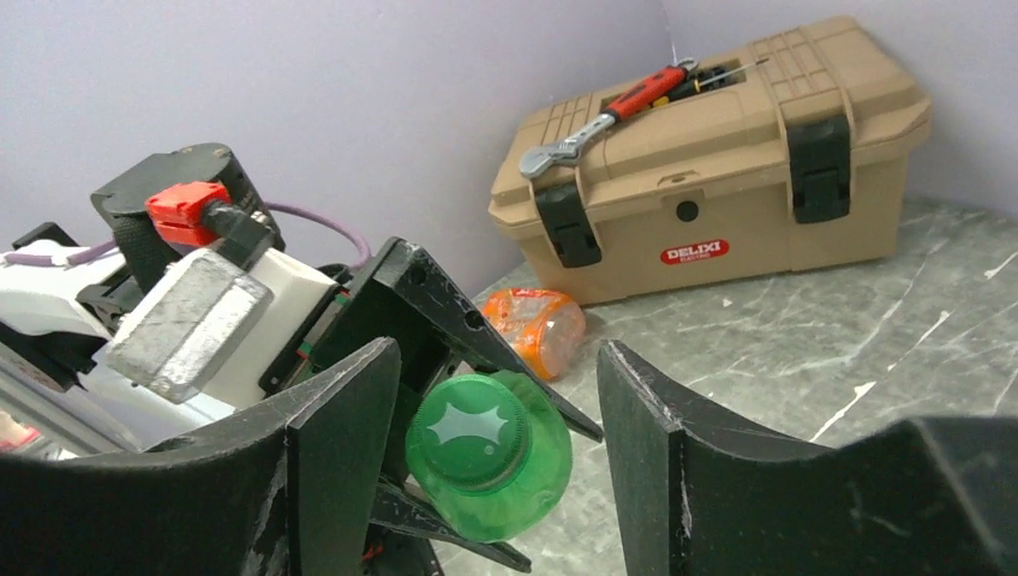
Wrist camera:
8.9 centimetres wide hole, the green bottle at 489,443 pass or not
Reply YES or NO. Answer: YES
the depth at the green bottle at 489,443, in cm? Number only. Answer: 16.3
